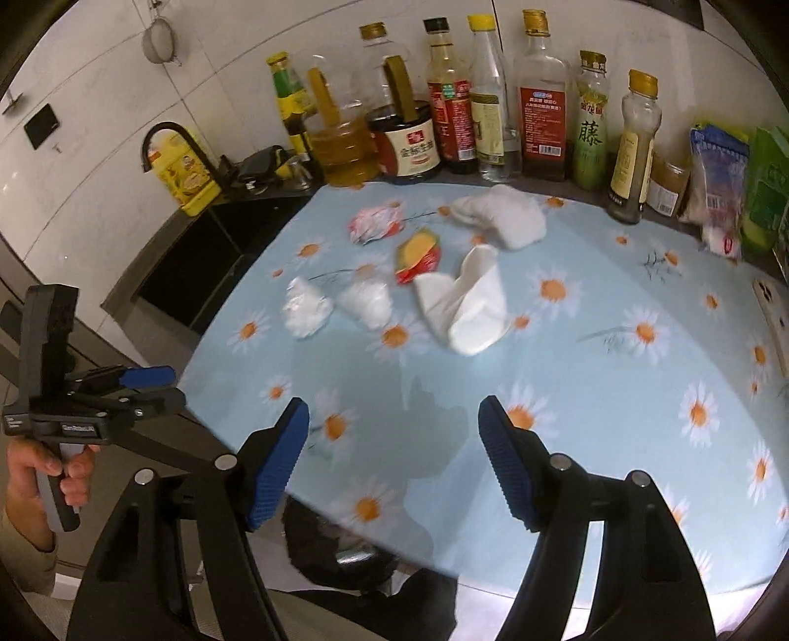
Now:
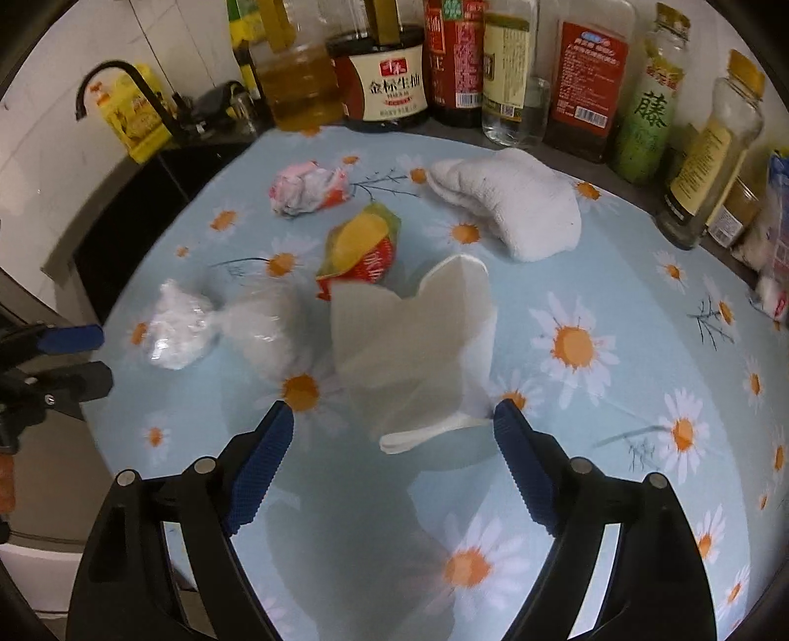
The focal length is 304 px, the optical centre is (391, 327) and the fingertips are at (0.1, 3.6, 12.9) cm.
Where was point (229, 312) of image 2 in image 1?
[343, 295]
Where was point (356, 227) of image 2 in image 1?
[416, 241]
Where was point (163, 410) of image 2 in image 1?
[286, 370]
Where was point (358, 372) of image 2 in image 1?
[435, 317]
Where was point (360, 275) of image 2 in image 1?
[422, 267]
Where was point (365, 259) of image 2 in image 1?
[424, 258]
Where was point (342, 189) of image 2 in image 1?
[399, 222]
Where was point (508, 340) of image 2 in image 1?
[513, 291]
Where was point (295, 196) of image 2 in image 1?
[370, 228]
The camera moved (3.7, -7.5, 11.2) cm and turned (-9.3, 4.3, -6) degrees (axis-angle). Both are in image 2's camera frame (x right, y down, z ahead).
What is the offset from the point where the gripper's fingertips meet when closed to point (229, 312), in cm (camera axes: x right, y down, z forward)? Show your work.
In image 1: (343, 295)
Lens distortion: too large to triangulate
Estimated depth ≈ 14.6 cm
Right of the camera ≈ -8.7 cm
Down from the camera ≈ -0.8 cm
Offset = (right, down, depth) − fingertips = (-8.7, -0.8, 14.6) − (0.1, 3.6, 12.9) = (-8.8, -4.4, 1.7) cm
Between the fingers? no
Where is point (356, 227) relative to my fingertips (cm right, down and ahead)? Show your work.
In image 1: (416, 241)
Lens distortion: too large to triangulate
Estimated depth ≈ 18.2 cm
Right of the camera ≈ -2.1 cm
Down from the camera ≈ -6.2 cm
Offset = (right, down, depth) − fingertips = (-2.1, -6.2, 18.2) − (0.1, 3.6, 12.9) = (-2.2, -9.8, 5.3) cm
Between the fingers? no
